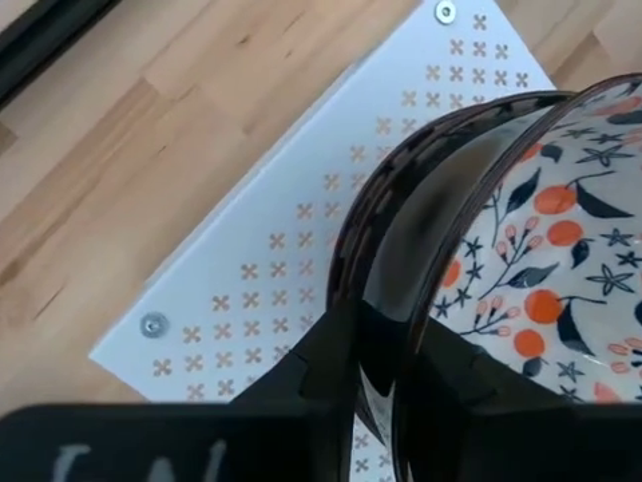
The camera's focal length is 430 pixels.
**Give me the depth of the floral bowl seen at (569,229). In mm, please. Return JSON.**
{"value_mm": 151}

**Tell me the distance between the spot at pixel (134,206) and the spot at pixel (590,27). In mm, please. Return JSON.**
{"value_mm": 394}

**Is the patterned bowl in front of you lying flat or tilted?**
Tilted on its side

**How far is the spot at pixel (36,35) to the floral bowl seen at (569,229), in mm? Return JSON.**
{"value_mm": 292}

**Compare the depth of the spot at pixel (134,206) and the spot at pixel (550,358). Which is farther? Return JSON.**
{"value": "spot at pixel (134,206)"}

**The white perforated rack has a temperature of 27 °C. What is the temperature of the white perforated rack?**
The white perforated rack is at 27 °C.

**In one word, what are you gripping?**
Bowl

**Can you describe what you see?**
A black gripper is at the rim of a bowl decorated with orange fruit and dark leaves, next to other dark-rimmed dishes on a white perforated rack over a wooden surface.

